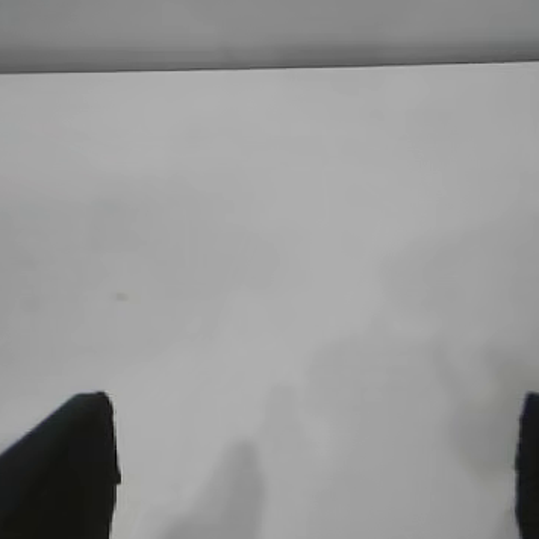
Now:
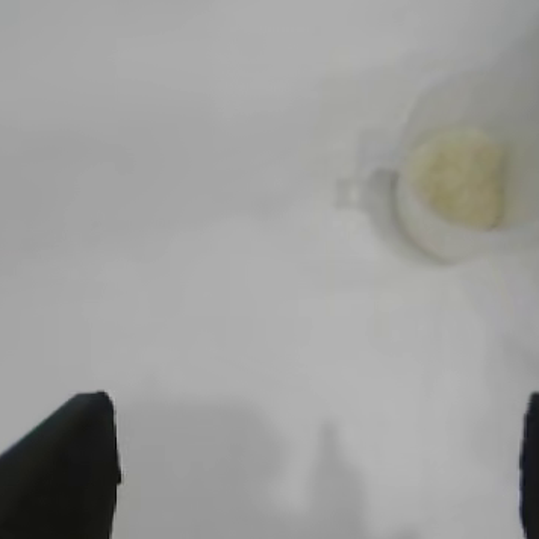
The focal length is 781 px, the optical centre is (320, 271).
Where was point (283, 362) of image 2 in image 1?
out of view
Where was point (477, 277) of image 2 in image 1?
out of view
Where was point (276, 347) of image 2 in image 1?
out of view
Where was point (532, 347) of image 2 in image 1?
out of view
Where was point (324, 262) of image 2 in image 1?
out of view
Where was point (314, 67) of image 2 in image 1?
out of view
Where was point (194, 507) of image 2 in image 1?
out of view
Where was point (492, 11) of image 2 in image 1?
out of view
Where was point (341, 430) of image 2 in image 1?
out of view
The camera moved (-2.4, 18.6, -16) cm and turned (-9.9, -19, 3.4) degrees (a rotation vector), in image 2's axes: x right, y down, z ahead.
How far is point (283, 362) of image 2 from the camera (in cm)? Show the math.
Same point in image 1: out of view, so can't triangulate
Depth: about 37.6 cm
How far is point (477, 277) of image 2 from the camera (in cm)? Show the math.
Same point in image 1: out of view, so can't triangulate
Depth: about 38.7 cm
